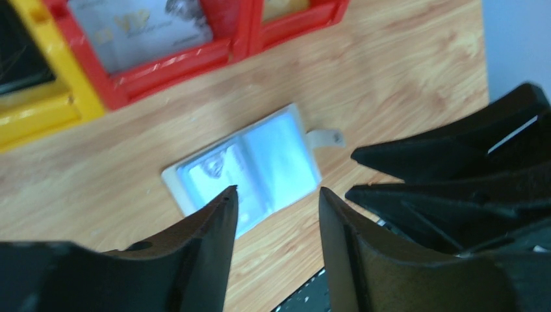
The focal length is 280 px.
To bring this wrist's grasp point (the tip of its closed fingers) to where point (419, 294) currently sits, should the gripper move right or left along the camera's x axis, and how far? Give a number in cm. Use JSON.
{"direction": "right", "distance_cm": 2.5}

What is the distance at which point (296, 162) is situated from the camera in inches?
12.49

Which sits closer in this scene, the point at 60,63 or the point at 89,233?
the point at 60,63

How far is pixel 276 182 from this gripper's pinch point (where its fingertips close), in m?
0.161

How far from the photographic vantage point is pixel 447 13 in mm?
442

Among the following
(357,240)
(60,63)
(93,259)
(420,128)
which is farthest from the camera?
(420,128)

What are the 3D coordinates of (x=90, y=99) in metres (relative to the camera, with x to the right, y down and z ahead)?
(-0.126, -0.039, 0.184)

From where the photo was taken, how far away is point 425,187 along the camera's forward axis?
172mm

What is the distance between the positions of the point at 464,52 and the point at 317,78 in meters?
0.330

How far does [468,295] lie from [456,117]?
0.556 metres

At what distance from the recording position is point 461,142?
0.189 metres

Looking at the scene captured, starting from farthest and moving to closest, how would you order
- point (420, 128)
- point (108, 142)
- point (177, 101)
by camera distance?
point (420, 128) → point (177, 101) → point (108, 142)

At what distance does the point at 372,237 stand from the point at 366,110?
32.3 centimetres

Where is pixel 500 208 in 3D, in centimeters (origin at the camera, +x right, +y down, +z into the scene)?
(11.5, 2.6, 14.5)

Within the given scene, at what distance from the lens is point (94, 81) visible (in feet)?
0.571

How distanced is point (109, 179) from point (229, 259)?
17.3cm

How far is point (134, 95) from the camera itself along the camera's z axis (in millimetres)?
206

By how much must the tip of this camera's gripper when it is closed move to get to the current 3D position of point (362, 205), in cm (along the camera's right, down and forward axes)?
(5.9, 1.6, 5.0)

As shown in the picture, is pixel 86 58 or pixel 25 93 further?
pixel 25 93

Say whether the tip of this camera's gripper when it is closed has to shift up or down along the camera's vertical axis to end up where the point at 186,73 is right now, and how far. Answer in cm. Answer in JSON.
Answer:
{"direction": "up", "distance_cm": 8.5}

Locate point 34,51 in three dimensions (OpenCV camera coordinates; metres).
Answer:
(-0.171, -0.075, 0.194)

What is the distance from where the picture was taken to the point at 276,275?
1.124ft

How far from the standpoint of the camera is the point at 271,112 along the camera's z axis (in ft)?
1.004

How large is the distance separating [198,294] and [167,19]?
0.231 metres

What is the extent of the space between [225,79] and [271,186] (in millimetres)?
121

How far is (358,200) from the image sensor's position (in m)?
0.197

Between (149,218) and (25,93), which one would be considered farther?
(149,218)
